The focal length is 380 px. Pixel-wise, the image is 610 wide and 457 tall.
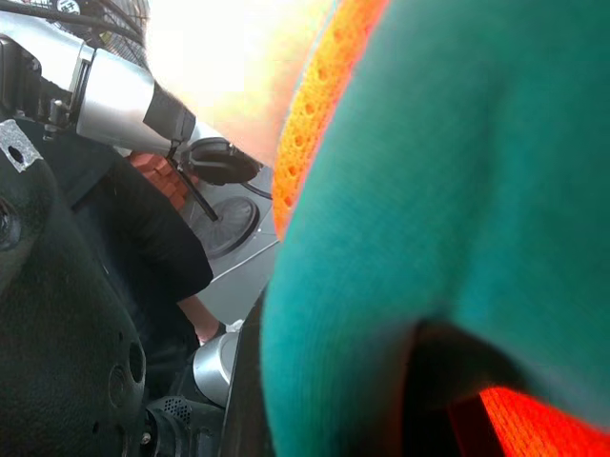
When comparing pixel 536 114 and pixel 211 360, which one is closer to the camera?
pixel 536 114

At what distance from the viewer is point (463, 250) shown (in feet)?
0.176

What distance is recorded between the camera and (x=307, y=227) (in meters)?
0.055

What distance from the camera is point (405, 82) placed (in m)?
0.051

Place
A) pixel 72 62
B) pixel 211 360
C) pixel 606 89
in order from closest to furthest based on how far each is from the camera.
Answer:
pixel 606 89
pixel 72 62
pixel 211 360

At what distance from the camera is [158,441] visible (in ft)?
0.963

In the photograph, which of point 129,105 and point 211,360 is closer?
point 129,105

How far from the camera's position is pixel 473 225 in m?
0.053

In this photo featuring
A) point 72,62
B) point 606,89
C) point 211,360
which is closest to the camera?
point 606,89

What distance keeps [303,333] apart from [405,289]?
16 millimetres

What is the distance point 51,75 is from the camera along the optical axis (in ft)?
0.811

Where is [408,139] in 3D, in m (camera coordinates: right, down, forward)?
(0.015, -0.012, 0.051)

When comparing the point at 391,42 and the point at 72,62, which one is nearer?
the point at 391,42

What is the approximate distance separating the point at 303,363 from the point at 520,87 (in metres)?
0.048

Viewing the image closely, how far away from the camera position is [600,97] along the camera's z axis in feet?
0.152

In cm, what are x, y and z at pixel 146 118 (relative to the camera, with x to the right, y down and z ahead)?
(-11.7, -8.3, 28.6)

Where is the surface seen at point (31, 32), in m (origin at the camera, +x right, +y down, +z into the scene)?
(-0.171, -0.124, 0.237)

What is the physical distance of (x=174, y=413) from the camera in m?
0.342

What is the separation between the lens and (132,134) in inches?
11.39

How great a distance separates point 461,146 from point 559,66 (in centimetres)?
1.5

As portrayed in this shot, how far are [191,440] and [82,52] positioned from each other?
320 millimetres
